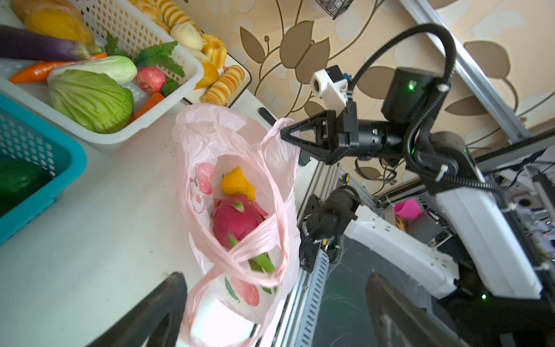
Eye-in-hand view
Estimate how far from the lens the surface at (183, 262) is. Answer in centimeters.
Approximately 33.7 centimeters
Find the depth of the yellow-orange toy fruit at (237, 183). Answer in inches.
Approximately 15.3 inches
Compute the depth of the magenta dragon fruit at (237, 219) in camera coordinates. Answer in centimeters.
Approximately 32.8 centimeters
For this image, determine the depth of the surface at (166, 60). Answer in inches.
Approximately 15.7 inches
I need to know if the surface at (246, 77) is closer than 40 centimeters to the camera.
No
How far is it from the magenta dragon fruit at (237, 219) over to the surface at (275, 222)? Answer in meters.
Approximately 0.112 meters
